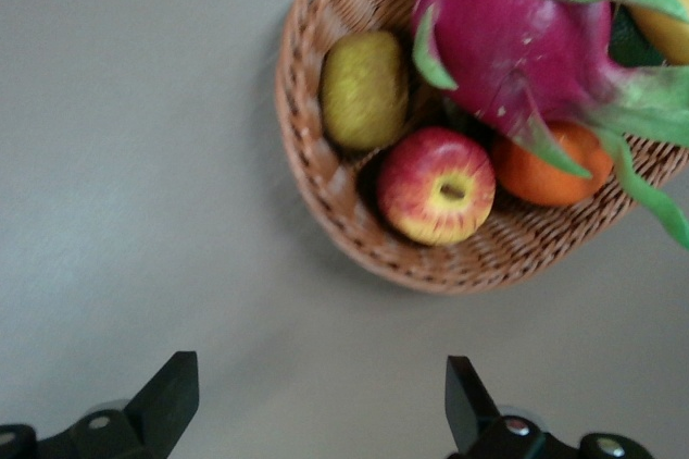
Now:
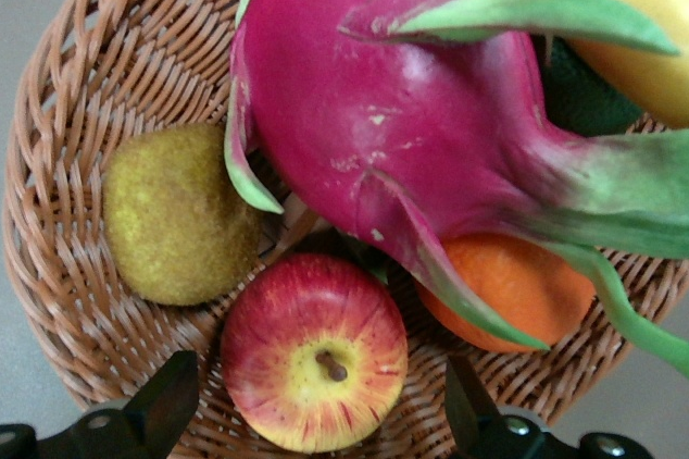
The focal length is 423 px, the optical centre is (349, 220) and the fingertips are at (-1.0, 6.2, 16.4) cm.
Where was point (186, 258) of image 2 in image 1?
[378, 115]
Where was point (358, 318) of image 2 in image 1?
[475, 163]
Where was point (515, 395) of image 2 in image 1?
[546, 237]
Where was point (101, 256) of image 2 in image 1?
[316, 110]
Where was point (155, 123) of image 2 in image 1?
[345, 28]
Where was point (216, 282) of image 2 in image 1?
[386, 135]
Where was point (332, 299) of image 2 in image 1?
[462, 150]
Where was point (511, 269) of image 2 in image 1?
[567, 146]
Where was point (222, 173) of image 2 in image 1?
[401, 66]
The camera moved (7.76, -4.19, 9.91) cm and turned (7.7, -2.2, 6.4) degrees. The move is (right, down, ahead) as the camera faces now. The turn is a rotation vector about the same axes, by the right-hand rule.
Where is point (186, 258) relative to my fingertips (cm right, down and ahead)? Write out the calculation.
In image 1: (378, 115)
Lens distortion: small
Corrected for the turn = (378, 115) rotated by (-7.7, 2.2, -6.4) degrees = (385, 170)
Shift in x = 385 - 186 = 199 px
Pixels from centre = 385 - 349 = 36 px
Depth = (focal length · move right - pixels from centre · move ahead) / shift = (423 · 7.76 - 36 · 9.91) / 199 = (3282.48 - 356.76) / 199 = 2925.72 / 199 = 14.7 cm
Right of the camera = (x - centre x) · depth / focal length = (186 - 349) · 14.7 / 423 = -5.7 cm
Down from the camera = (y - centre y) · depth / focal length = (258 - 220) · 14.7 / 423 = 1.3 cm
Offset = (right, down, depth) - fingertips = (-5.7, 1.3, 14.7) - (-1.0, 6.2, 16.4) = (-4.7, -4.9, -1.7) cm
Would the fingertips close on that exact spot? no
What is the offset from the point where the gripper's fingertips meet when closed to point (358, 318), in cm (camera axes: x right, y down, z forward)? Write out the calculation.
In image 1: (475, 163)
Lens distortion: small
Corrected for the turn = (475, 163) rotated by (-7.7, 2.2, -6.4) degrees = (487, 205)
Shift in x = 487 - 358 = 129 px
Pixels from centre = 487 - 349 = 138 px
Depth = (focal length · move right - pixels from centre · move ahead) / shift = (423 · 7.76 - 138 · 9.91) / 129 = (3282.48 - 1367.58) / 129 = 1914.9 / 129 = 14.8 cm
Right of the camera = (x - centre x) · depth / focal length = (358 - 349) · 14.8 / 423 = 0.3 cm
Down from the camera = (y - centre y) · depth / focal length = (318 - 220) · 14.8 / 423 = 3.4 cm
Offset = (right, down, depth) - fingertips = (0.3, 3.4, 14.8) - (-1.0, 6.2, 16.4) = (1.3, -2.8, -1.6) cm
Would the fingertips close on that exact spot? no
